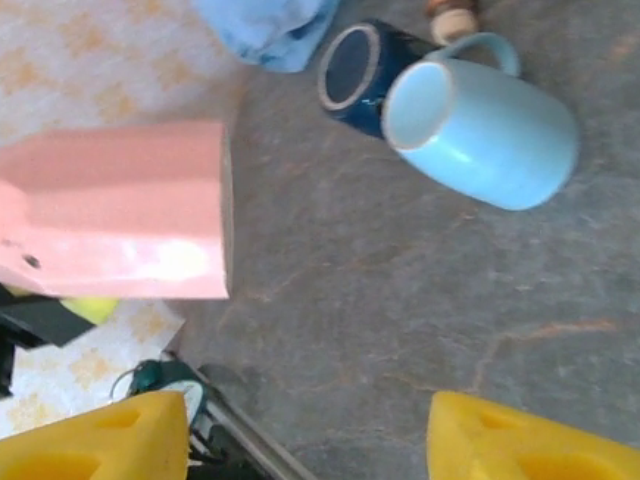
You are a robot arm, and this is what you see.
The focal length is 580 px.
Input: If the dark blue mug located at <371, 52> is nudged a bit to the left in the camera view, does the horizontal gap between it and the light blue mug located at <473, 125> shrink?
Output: no
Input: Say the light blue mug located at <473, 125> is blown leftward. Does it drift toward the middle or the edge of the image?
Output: the middle
